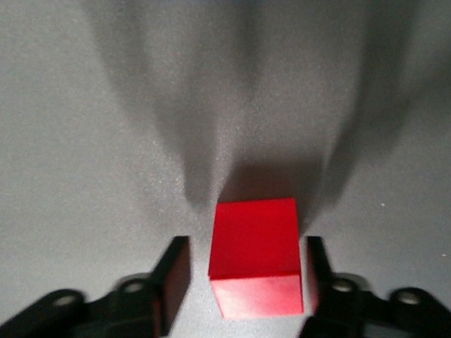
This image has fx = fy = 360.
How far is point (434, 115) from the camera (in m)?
0.131
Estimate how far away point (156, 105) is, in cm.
12.7
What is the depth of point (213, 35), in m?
0.112
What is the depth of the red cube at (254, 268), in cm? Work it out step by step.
Physical size ≈ 4.7 cm
Edge pixels: (250, 200), (257, 317)
Apparent size = √((257 - 250)² + (317 - 200)²) = 117 px
Depth = focal length · physical size / apparent size = 360 · 4.7 / 117 = 14.5 cm
